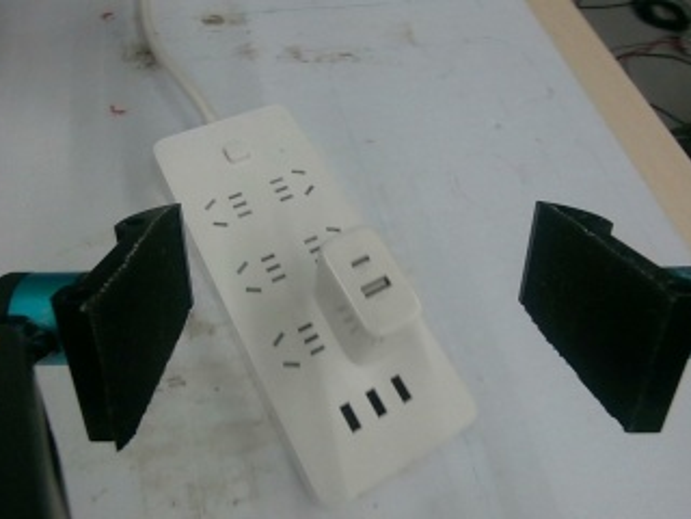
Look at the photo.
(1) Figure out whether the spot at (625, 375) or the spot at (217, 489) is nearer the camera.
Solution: the spot at (625, 375)
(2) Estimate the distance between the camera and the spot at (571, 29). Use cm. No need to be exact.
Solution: 43 centimeters
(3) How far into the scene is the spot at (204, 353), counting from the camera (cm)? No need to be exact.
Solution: 24 centimeters
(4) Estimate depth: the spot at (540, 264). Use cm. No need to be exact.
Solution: 11 centimeters
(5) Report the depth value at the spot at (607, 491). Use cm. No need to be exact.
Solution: 24 centimeters
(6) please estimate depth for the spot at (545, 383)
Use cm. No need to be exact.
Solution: 27 centimeters
